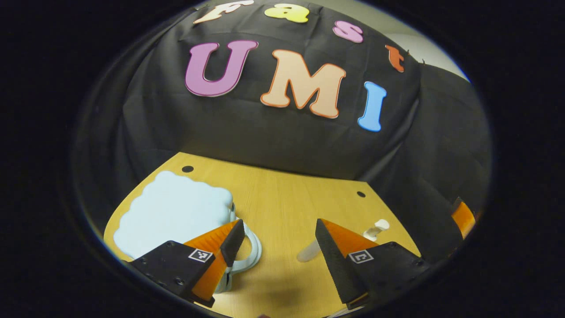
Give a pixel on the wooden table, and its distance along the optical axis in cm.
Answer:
(282, 194), 53.0 cm

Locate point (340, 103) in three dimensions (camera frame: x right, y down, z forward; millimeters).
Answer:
(255, -296, 538)

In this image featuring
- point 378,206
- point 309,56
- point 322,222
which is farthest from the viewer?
point 378,206

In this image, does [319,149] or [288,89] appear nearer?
[288,89]

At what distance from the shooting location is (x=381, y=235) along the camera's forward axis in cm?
41.0

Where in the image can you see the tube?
(309, 251)

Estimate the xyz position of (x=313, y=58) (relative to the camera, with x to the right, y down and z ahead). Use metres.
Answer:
(0.129, -0.496, 0.429)

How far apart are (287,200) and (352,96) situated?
0.588 m

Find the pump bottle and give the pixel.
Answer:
[375,229]

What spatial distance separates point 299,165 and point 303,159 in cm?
4.4

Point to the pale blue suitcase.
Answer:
(172, 214)

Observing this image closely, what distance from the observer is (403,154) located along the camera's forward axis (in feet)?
2.091

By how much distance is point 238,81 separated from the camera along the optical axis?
17.46 inches

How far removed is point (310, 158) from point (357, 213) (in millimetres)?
362

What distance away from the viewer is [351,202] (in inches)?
22.96

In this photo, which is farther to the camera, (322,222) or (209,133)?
(209,133)

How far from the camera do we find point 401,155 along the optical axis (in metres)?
0.650

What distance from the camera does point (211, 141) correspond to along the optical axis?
575mm

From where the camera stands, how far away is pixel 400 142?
0.662 m

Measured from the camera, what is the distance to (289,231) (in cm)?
36.6

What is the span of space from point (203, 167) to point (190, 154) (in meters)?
0.145
